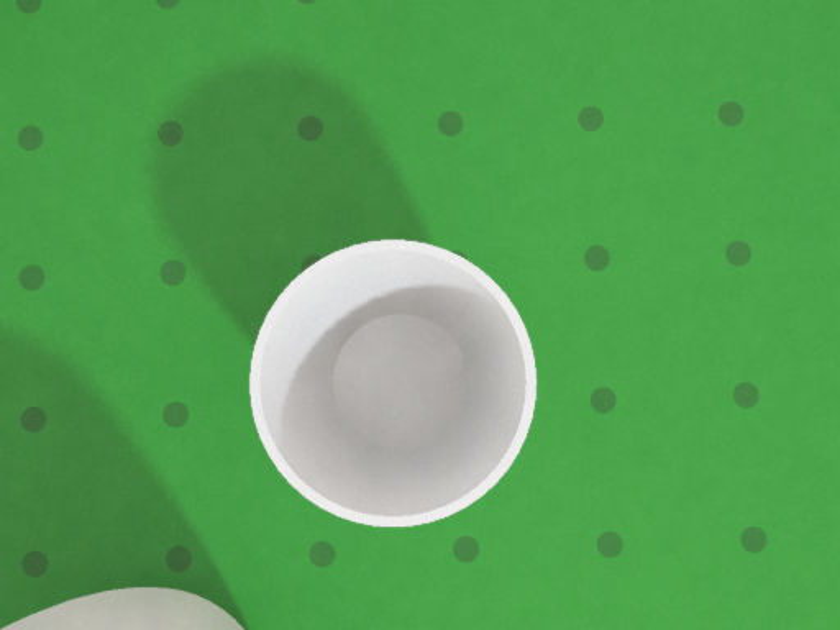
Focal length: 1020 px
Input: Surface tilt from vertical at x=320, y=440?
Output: 10 deg
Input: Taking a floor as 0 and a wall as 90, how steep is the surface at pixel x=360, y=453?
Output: 76 deg
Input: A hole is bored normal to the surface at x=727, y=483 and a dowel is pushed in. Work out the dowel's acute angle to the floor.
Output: 90 deg
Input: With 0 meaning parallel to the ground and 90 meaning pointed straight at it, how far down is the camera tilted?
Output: 86 deg
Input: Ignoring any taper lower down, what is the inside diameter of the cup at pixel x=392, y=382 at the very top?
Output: 6.8 centimetres
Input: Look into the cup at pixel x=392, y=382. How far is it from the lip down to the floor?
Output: 8.3 centimetres
